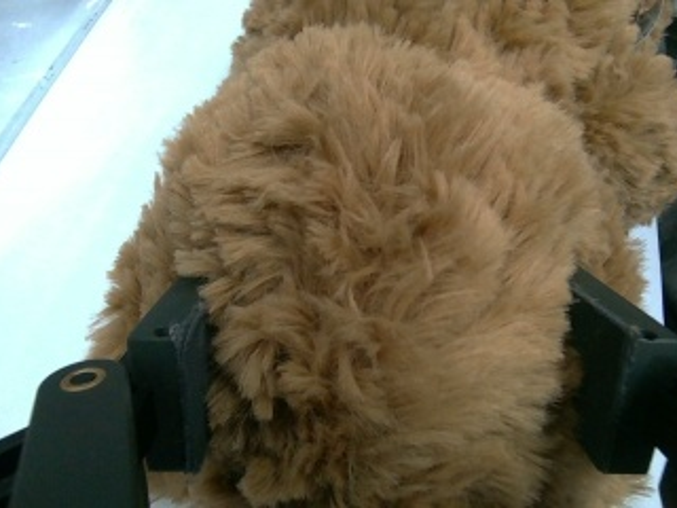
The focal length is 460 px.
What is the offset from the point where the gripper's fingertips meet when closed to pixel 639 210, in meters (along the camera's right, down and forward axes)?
(0.083, -0.021, 0.026)

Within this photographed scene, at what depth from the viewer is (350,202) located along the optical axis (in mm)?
77

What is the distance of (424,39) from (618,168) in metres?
0.067

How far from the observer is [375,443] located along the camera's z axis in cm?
7.0

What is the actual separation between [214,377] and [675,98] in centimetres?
16.0

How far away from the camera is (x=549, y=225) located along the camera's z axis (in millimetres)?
82

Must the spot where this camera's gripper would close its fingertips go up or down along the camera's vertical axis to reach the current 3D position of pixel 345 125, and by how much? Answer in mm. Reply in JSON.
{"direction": "up", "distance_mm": 30}

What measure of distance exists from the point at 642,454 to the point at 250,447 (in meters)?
0.061

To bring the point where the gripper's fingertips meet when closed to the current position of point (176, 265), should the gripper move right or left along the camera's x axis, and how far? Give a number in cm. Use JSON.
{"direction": "left", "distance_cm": 4.0}

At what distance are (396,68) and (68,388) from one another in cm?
7.6

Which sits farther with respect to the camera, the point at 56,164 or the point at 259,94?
the point at 56,164

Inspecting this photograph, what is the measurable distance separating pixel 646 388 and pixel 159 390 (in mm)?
72

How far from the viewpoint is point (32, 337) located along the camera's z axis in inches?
7.30

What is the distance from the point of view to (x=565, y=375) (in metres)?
0.076

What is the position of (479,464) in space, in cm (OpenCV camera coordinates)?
(2.1, 3.2, 6.9)

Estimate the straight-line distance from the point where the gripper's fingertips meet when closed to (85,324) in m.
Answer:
0.138

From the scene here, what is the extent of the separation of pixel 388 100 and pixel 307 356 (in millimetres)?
48

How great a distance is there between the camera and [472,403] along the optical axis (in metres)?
0.070

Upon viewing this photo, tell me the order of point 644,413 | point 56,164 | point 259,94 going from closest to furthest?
point 644,413 → point 259,94 → point 56,164

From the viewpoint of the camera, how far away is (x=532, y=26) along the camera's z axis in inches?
5.05

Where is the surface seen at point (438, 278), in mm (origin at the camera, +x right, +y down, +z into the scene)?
(16, 4, 74)

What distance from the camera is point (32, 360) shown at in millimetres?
182

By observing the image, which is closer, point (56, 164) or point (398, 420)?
point (398, 420)

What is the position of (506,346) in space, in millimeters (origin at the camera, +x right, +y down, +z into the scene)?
(27, 15, 73)

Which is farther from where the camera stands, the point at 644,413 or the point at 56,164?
the point at 56,164

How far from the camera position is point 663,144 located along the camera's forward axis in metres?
0.139

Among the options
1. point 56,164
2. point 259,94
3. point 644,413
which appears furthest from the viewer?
point 56,164
